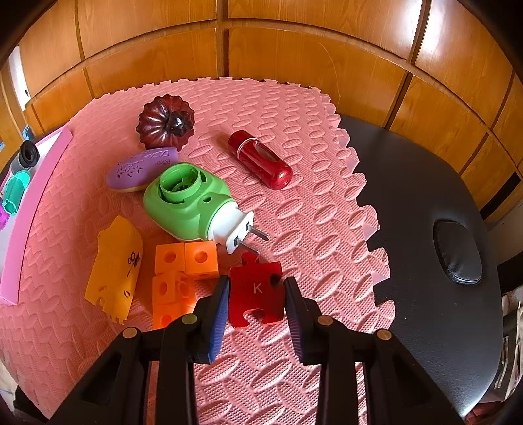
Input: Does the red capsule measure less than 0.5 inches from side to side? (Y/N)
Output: N.
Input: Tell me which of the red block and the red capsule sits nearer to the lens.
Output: red block
